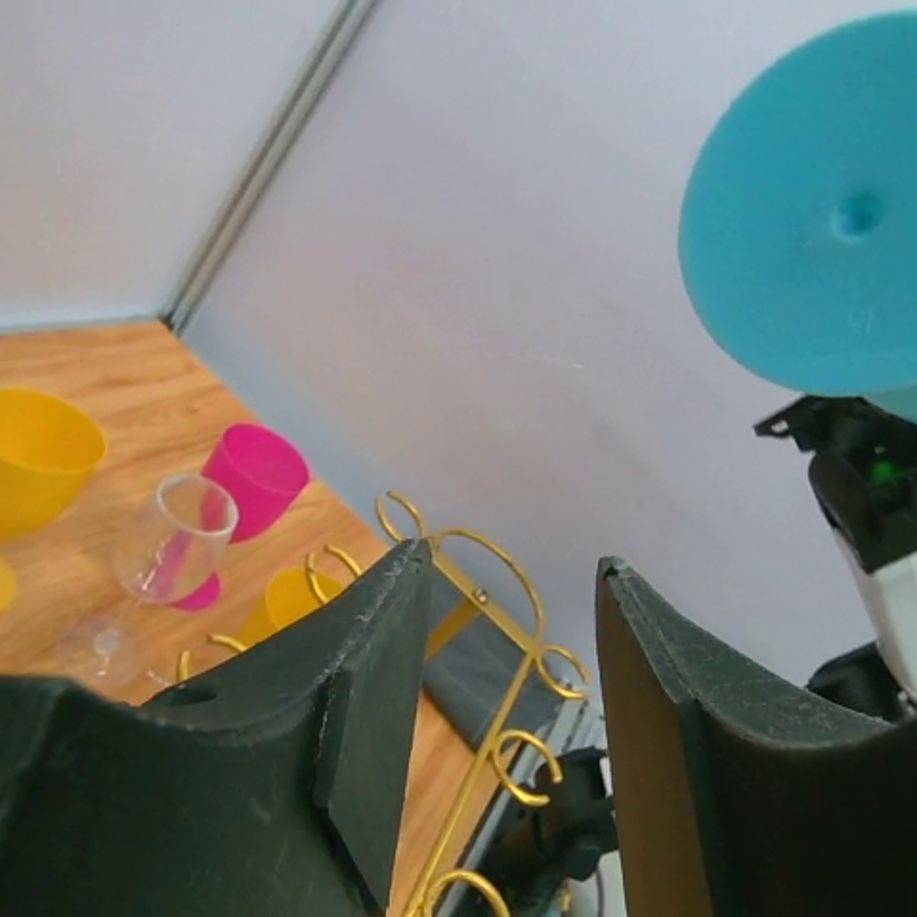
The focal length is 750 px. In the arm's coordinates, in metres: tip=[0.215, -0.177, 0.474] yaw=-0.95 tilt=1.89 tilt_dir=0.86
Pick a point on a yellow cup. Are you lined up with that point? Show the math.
Yellow cup: at (291, 600)
Going straight down, the gripper lands: below the picture
Gap right in the picture ≈ 0.015 m
Gap up in the picture ≈ 0.314 m
Picture right, in the arm's axes = (cos(yaw), sin(yaw)) = (cos(-0.95), sin(-0.95)) = (0.582, -0.813)
Picture up, in the arm's axes = (-sin(yaw), cos(yaw)) = (0.813, 0.582)
Move = gap right × picture right + gap up × picture up = 0.015 × (0.582, -0.813) + 0.314 × (0.813, 0.582) = (0.264, 0.171) m
Target = tip + move = (0.215, -0.177) + (0.264, 0.171) = (0.479, -0.006) m
Length of the move = √(0.264² + 0.171²) = 0.315 m
Lined up (within 0.02 m)? 0.315 ≥ 0.02, so no
